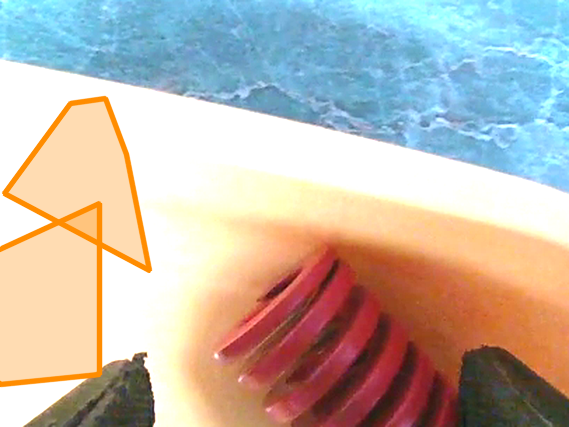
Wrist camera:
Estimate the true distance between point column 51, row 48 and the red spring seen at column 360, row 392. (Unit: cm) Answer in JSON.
{"result_cm": 9.3}
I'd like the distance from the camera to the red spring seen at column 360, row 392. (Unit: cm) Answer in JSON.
{"result_cm": 8.5}
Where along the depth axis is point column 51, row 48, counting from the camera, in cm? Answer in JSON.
{"result_cm": 11.5}
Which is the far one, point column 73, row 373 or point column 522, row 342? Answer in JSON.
{"result": "point column 73, row 373"}
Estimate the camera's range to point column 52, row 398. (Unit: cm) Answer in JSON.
{"result_cm": 11.0}
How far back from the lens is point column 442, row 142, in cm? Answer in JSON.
{"result_cm": 12.3}
